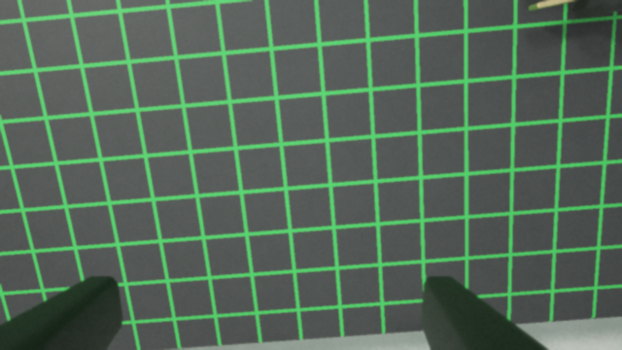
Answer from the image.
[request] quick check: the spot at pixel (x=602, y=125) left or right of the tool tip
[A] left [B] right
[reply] [B]
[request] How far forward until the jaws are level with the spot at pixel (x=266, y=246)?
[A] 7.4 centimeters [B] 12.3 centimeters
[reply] [A]
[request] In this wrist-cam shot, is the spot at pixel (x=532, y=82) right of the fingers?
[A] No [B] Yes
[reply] [B]
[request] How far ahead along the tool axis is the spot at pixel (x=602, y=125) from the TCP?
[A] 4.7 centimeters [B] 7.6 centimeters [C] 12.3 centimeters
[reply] [B]
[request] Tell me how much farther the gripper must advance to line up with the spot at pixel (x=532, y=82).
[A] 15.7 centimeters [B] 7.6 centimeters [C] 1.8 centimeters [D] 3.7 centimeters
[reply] [B]
